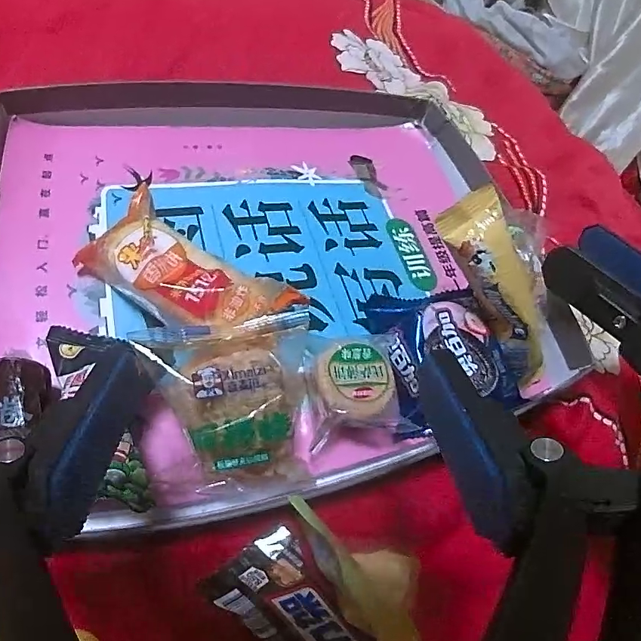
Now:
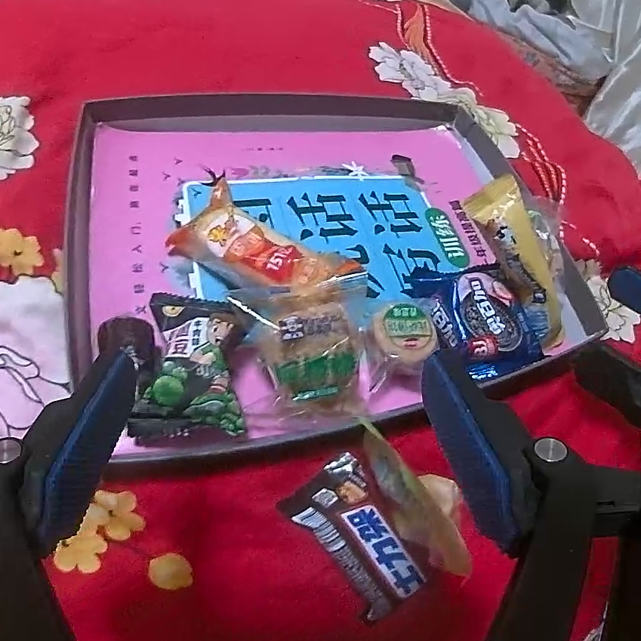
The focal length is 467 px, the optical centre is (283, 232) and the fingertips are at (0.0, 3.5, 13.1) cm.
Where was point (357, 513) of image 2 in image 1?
[292, 598]
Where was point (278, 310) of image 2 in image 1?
[193, 357]
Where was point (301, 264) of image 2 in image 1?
[228, 295]
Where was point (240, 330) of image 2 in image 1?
[148, 380]
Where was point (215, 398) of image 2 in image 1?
[115, 466]
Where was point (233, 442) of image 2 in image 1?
[140, 517]
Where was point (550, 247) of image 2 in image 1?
[532, 270]
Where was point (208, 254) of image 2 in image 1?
[118, 277]
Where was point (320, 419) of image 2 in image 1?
[247, 487]
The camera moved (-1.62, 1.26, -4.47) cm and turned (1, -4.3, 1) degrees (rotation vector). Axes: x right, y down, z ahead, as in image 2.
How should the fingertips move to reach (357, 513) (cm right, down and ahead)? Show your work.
Same point in image 1: (292, 598)
Lens distortion: too large to triangulate
Depth by eye ≈ 16.9 cm
Right of the camera ≈ 3.1 cm
Down from the camera ≈ 11.9 cm
Offset = (right, down, depth) − fingertips = (3.1, 11.9, 16.9) − (0.0, 3.5, 13.1) = (3.1, 8.4, 3.8) cm
Would the fingertips close on that exact spot? no
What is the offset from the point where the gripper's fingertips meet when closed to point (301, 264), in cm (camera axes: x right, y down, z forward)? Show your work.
Same point in image 1: (228, 295)
Lens distortion: small
Without the rotation = (228, 295) rotated by (-1, 4.3, -1) degrees = (264, 304)
Shift in y = 304 − 264 = 40 px
Pixels from centre = 304 − 232 = 72 px
Depth = (focal length × move down − pixels from centre × move ahead) / shift = (467 × 1.26 − 72 × (-4.47)) / 40 = (588.42 − (-321.84)) / 40 = 910.26 / 40 = 22.8 cm
Right of the camera = (x − centre x) × depth / focal length = (301 − 283) × 22.8 / 467 = 0.9 cm
Down from the camera = (y − centre y) × depth / focal length = (264 − 232) × 22.8 / 467 = 1.6 cm
Offset = (right, down, depth) − fingertips = (0.9, 1.6, 22.8) − (0.0, 3.5, 13.1) = (0.9, -1.9, 9.7) cm
Would the fingertips close on that exact spot? no
